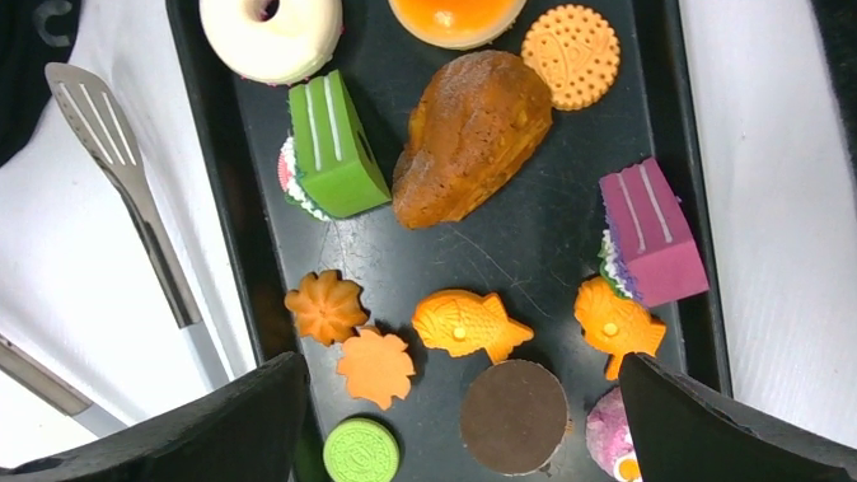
Q1. If the image were rotated 180 degrees in its own plane, which side of the brown disc at pixel 514,416 would the purple slice at pixel 652,233 be on, left or right?
(A) left (B) right
A1. A

Q2. A stop to keep the green disc at pixel 361,454 from being shoved away by the gripper should go on which side of the green disc at pixel 361,454, right or left, in the camera's view?
(A) left (B) right
A2. A

Q3. If this photo were flipped upside down, would the green disc at pixel 361,454 appear above the green slice at pixel 336,146?
(A) yes (B) no
A3. A

Q4. With x counting up from the image's left edge, would assigning the brown disc at pixel 514,416's x to the green slice at pixel 336,146 by mistake give an x that is too small or too large?
(A) too small (B) too large
A4. B

Q5. If the arm jogs its gripper a bit to the right in the camera image, does that move it away from or toward the purple slice at pixel 652,233?
(A) toward (B) away from
A5. A

